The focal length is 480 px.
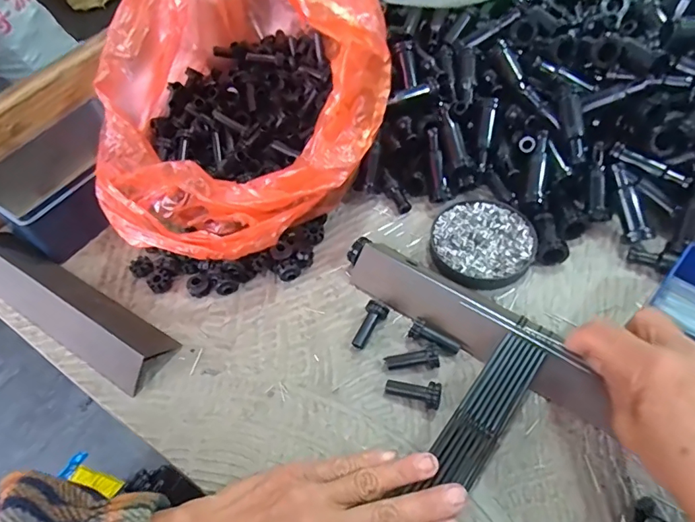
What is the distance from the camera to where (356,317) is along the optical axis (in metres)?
0.374

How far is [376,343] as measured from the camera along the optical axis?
1.186ft

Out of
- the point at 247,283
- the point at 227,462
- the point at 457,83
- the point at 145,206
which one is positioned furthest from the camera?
the point at 457,83

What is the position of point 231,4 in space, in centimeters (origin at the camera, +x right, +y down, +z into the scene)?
(-11.9, -26.2, 48.8)

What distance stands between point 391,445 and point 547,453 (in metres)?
0.100

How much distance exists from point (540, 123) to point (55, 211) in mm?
431

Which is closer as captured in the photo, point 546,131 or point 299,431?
point 299,431

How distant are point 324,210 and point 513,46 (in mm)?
244

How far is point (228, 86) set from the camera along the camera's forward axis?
493 millimetres

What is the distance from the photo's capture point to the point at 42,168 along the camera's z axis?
494 millimetres

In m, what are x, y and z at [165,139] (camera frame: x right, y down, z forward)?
(-0.176, -0.118, 0.460)

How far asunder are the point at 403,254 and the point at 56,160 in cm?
38.2

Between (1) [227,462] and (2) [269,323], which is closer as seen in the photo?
(1) [227,462]

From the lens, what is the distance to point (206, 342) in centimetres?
37.6

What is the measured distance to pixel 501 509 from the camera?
11.32 inches

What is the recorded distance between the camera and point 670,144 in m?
0.398

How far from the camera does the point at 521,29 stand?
0.455m

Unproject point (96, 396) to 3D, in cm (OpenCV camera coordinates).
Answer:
(-19.0, 10.3, 36.0)

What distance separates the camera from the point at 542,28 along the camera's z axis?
0.454 metres

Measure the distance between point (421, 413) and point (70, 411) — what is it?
49.00 inches

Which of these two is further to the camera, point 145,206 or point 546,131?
point 546,131

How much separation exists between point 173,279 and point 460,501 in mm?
283

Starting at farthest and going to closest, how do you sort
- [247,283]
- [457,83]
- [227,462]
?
1. [457,83]
2. [247,283]
3. [227,462]
